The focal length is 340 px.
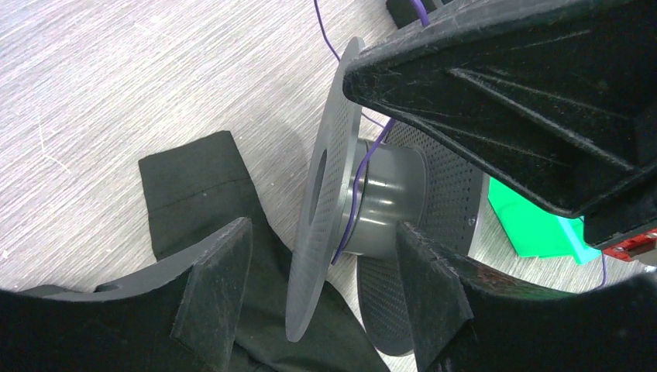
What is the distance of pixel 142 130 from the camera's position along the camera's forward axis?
1.052ft

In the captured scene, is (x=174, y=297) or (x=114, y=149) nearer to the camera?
(x=174, y=297)

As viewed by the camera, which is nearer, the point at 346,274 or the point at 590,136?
the point at 590,136

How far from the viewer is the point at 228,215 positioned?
295 mm

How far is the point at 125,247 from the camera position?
290 millimetres

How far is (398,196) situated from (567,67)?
134 millimetres

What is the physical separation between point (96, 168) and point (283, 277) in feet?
0.650

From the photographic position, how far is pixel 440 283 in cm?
9.1

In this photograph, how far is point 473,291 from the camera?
71mm

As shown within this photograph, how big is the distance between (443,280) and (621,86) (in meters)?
0.061

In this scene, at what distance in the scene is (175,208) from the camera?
0.975 feet

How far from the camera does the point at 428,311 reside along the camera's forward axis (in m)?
0.100

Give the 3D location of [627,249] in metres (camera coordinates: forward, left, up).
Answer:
(0.085, -0.076, -0.016)

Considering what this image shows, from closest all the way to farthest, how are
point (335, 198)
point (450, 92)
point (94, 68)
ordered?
point (450, 92) → point (335, 198) → point (94, 68)

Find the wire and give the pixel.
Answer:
[352,215]

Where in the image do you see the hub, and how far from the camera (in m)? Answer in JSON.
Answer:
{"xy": [388, 201], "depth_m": 0.207}

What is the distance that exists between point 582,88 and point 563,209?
0.110 feet

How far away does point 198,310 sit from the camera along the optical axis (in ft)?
0.289

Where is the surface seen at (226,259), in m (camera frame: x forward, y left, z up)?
(0.111, 0.034, -0.024)
